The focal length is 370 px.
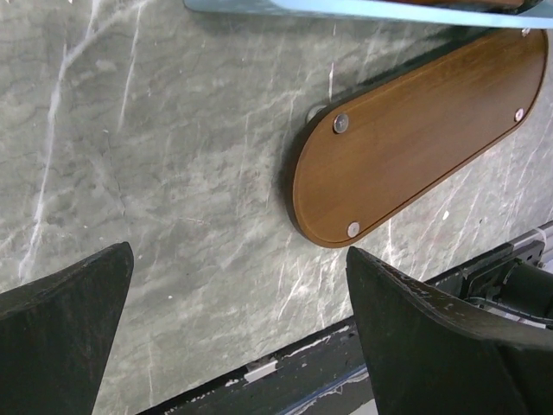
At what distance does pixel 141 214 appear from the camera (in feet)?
0.664

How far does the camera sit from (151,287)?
220 mm

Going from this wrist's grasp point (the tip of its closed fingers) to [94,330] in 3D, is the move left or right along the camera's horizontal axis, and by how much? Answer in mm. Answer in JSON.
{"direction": "left", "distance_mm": 41}

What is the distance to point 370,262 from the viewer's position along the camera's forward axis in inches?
4.84

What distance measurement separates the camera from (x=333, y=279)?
12.55 inches

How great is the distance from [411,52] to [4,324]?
1.008ft

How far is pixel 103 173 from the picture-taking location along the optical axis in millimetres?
184

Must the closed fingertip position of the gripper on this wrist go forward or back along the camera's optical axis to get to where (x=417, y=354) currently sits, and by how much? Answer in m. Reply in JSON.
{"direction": "back", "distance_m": 0.062}

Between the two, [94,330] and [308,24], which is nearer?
[94,330]

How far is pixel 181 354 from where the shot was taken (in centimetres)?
24.8

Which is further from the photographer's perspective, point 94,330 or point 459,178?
point 459,178

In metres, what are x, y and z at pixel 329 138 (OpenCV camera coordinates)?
(0.032, -0.042, 0.232)

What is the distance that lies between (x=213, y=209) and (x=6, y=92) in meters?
0.120

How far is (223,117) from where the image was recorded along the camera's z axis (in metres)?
0.215

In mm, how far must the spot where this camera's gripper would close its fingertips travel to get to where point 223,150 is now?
91

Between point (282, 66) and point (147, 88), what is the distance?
85 millimetres

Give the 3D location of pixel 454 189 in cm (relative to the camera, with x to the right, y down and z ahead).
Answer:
(18.0, -1.8, 39.0)

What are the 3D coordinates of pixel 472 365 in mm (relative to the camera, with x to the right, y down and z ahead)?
(34, 27, 66)

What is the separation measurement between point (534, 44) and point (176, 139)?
333 millimetres

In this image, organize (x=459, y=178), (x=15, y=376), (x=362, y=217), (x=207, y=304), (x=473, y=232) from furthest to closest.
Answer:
1. (x=473, y=232)
2. (x=459, y=178)
3. (x=362, y=217)
4. (x=207, y=304)
5. (x=15, y=376)

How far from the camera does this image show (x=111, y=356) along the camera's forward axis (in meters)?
0.217

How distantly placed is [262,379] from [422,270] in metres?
0.207

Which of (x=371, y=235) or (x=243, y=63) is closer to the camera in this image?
(x=243, y=63)

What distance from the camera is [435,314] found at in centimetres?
8.3

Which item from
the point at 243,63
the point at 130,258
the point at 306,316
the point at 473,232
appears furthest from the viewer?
the point at 473,232

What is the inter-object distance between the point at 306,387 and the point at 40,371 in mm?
299

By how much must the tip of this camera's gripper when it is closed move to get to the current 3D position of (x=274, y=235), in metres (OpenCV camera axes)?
(0.014, 0.002, 0.117)
